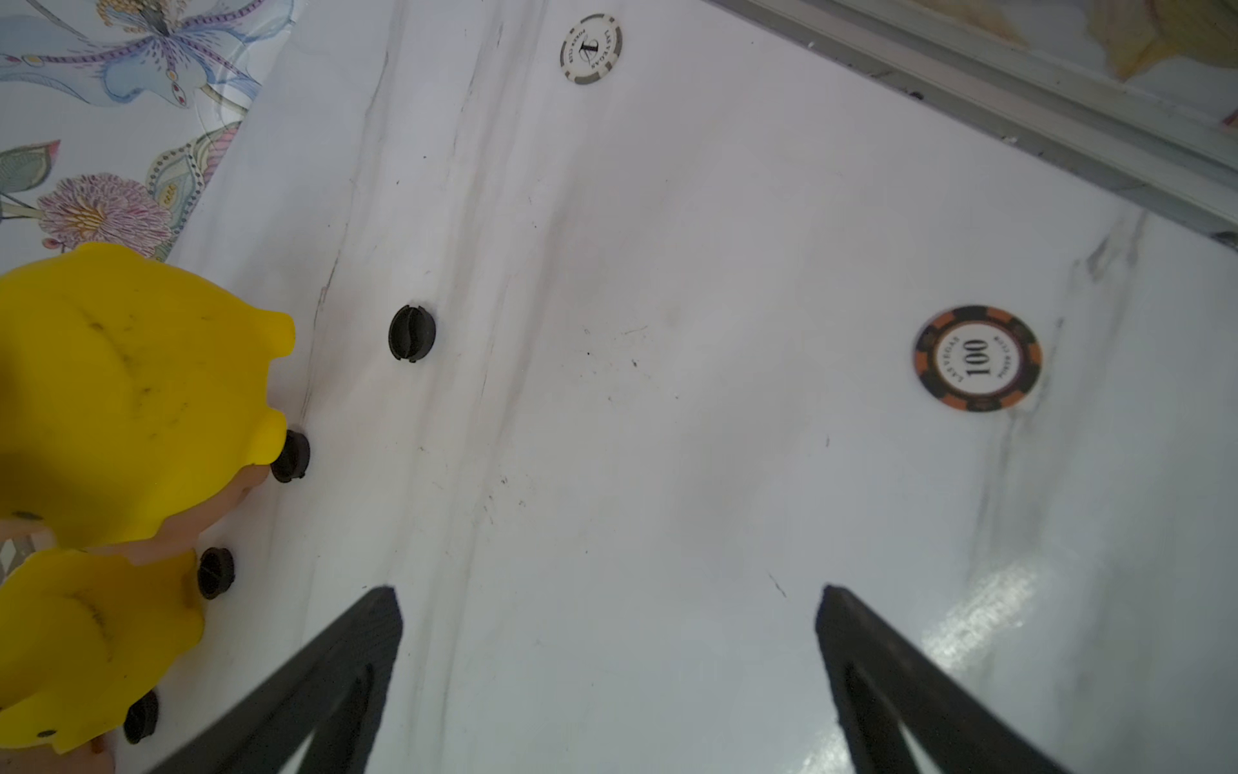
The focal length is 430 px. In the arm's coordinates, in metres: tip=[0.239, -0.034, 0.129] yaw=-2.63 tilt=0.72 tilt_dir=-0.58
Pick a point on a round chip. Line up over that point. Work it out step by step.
Round chip: pixel (590, 49)
Spot straight below the gripper: (704, 525)
Offset right in the image: about -0.059 m
Offset up in the image: about 0.258 m
Image right, in the arm's axes = (cos(yaw), sin(yaw)) = (cos(-2.63), sin(-2.63)) = (-0.872, -0.490)
Image up, in the arm's axes = (-sin(yaw), cos(yaw)) = (0.490, -0.872)
Move = offset right * image right + offset up * image up = -0.059 * (-0.872, -0.490) + 0.258 * (0.490, -0.872) = (0.178, -0.196) m
New position = tip + move = (0.239, -0.034) + (0.178, -0.196) = (0.417, -0.230) m
Length of the move = sqrt(0.178^2 + (-0.196)^2) = 0.265 m
Lined up before the move (within 0.02 m)? 0.265 >= 0.02, so no
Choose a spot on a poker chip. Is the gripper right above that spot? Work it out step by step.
Poker chip: pixel (977, 356)
Spot straight below the gripper: (704, 525)
Offset right in the image: about 0.112 m
Offset up in the image: about 0.068 m
Image right, in the arm's axes = (cos(yaw), sin(yaw)) = (cos(-2.63), sin(-2.63)) = (-0.872, -0.490)
Image up, in the arm's axes = (-sin(yaw), cos(yaw)) = (0.490, -0.872)
Move = offset right * image right + offset up * image up = 0.112 * (-0.872, -0.490) + 0.068 * (0.490, -0.872) = (-0.064, -0.114) m
New position = tip + move = (0.239, -0.034) + (-0.064, -0.114) = (0.175, -0.148) m
Length of the move = sqrt((-0.064)^2 + (-0.114)^2) = 0.131 m
Lined up (within 0.02 m)? 0.131 >= 0.02, so no
